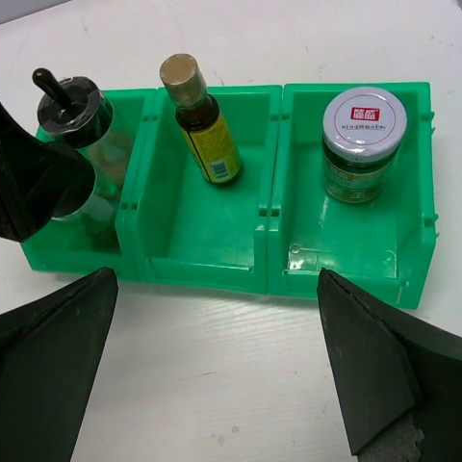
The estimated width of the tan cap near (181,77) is 26 mm.
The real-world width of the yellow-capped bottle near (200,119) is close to 34 mm.
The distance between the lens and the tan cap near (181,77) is 259 mm.
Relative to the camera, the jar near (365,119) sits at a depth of 282 mm.
